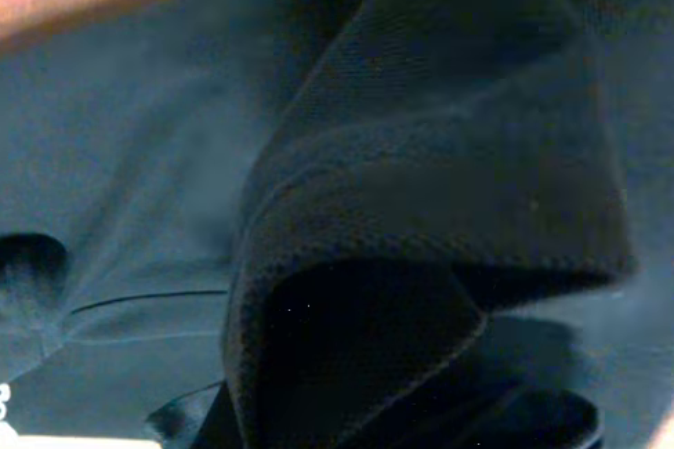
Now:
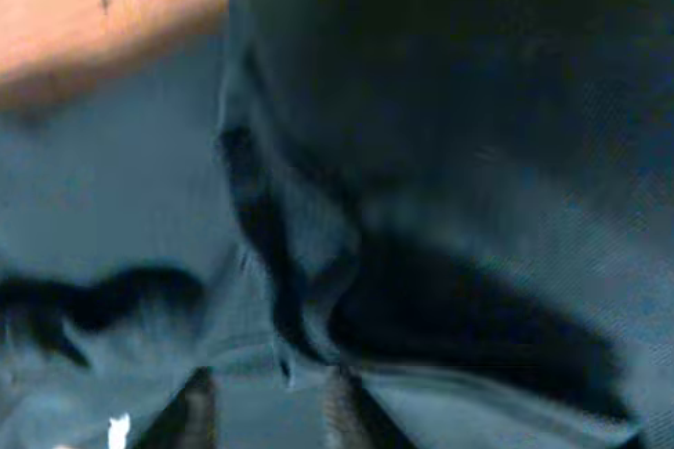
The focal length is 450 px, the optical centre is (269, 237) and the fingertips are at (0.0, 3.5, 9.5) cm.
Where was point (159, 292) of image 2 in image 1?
[24, 256]
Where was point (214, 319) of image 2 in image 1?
[78, 279]
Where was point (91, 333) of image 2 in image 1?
out of view
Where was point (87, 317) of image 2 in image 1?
out of view
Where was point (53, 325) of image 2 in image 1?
out of view
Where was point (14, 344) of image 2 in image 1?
out of view
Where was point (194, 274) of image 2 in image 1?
[59, 239]
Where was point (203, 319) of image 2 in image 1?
[67, 279]
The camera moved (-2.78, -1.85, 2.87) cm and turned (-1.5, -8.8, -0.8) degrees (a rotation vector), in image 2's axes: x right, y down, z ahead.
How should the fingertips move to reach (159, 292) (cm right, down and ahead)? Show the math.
In image 1: (24, 256)
Lens distortion: small
Corrected for the turn = (24, 256) rotated by (1.5, 8.8, 0.8) degrees = (107, 241)
Parallax in x = 107 - 159 = -52 px
Pixels from centre = 107 - 269 = -162 px
Depth = (focal length × move right - pixels from centre × move ahead) / parallax = (450 × (-2.78) - (-162) × 2.87) / (-52) = (-1251 - (-464.94)) / (-52) = -786.06 / (-52) = 15.1 cm
Right of the camera = (x - centre x) × depth / focal length = (159 - 269) × 15.1 / 450 = -3.7 cm
Down from the camera = (y - centre y) × depth / focal length = (292 - 237) × 15.1 / 450 = 1.8 cm
From the fingertips = (right, down, depth) - fingertips = (-3.7, 1.8, 15.1) - (0.0, 3.5, 9.5) = (-3.7, -1.7, 5.6) cm
Between the fingers? no
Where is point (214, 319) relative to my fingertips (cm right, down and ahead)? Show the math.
In image 1: (78, 279)
Lens distortion: small
Corrected for the turn = (78, 279) rotated by (1.5, 8.8, 0.8) degrees = (155, 263)
Parallax in x = 155 - 214 = -59 px
Pixels from centre = 155 - 269 = -114 px
Depth = (focal length × move right - pixels from centre × move ahead) / parallax = (450 × (-2.78) - (-114) × 2.87) / (-59) = (-1251 - (-327.18)) / (-59) = -923.82 / (-59) = 15.7 cm
Right of the camera = (x - centre x) × depth / focal length = (214 - 269) × 15.7 / 450 = -1.9 cm
Down from the camera = (y - centre y) × depth / focal length = (319 - 237) × 15.7 / 450 = 2.9 cm
From the fingertips = (right, down, depth) - fingertips = (-1.9, 2.9, 15.7) - (0.0, 3.5, 9.5) = (-1.9, -0.6, 6.2) cm
Between the fingers? no
